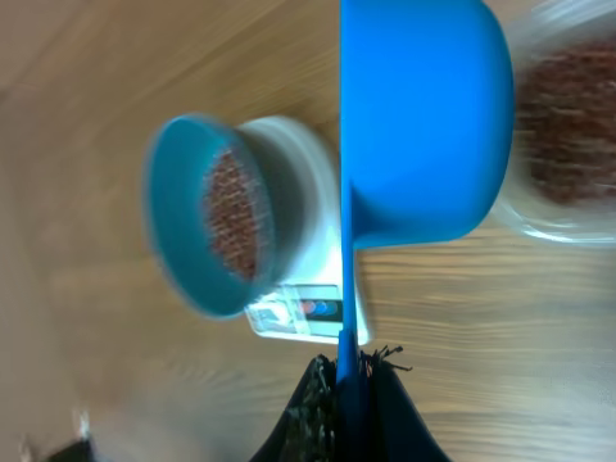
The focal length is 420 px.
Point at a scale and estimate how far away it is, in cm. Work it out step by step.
Location: (297, 313)
Edges: (284, 117), (297, 339)
Size in the image = √((297 − 284)² + (339 − 117)²) = 222 px
Physical size ≈ 22.0 cm
Distance from the camera = focal length × physical size ÷ size in the image = 420 × 22.0 ÷ 222 = 41.6 cm
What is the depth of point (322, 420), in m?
0.069
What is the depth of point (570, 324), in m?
0.284
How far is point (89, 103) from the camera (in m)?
0.632
